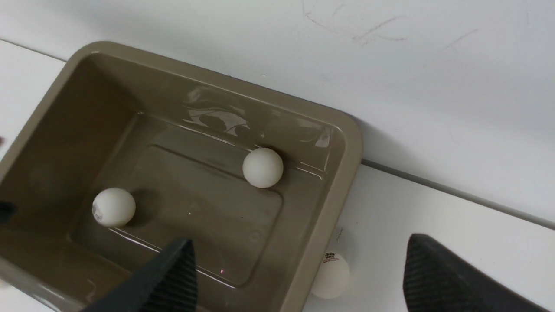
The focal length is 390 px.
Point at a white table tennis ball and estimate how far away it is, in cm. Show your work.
Pixel: (114, 202)
Opposite edges: (114, 188), (114, 226)
Span in pixels = 226 - 188 = 38 px
True span ≈ 4.0 cm
Distance = focal length * true span / span in pixels = 390 * 4.0 / 38 = 41.1 cm
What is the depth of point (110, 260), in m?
0.40
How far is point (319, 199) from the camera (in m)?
0.39
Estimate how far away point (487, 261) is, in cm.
34.5
